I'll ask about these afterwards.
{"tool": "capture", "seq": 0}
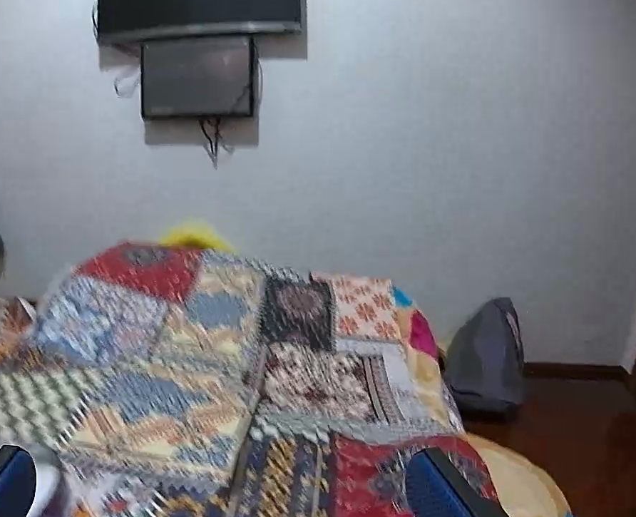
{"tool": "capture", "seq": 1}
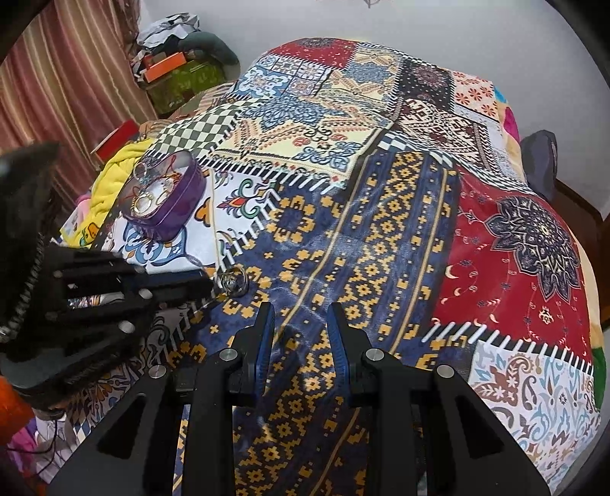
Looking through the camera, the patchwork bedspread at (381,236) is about 17 cm away.
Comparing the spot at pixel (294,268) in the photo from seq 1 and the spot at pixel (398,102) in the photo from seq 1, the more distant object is the spot at pixel (398,102) in the photo from seq 1.
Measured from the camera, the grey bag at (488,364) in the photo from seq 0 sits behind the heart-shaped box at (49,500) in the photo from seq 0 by 119 cm.
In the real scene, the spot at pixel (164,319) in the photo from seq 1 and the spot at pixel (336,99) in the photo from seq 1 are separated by 50 cm, point to point.
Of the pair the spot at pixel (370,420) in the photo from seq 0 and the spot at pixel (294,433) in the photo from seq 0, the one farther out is the spot at pixel (370,420) in the photo from seq 0.
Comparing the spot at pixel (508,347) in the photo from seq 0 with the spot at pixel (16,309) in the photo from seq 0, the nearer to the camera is the spot at pixel (16,309) in the photo from seq 0.
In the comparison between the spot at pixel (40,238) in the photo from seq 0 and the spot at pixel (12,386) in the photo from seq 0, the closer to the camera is the spot at pixel (12,386) in the photo from seq 0.
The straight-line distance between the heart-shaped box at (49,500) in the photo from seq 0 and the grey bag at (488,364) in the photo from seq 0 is 146 cm.
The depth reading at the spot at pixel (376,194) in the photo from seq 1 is 18 cm.
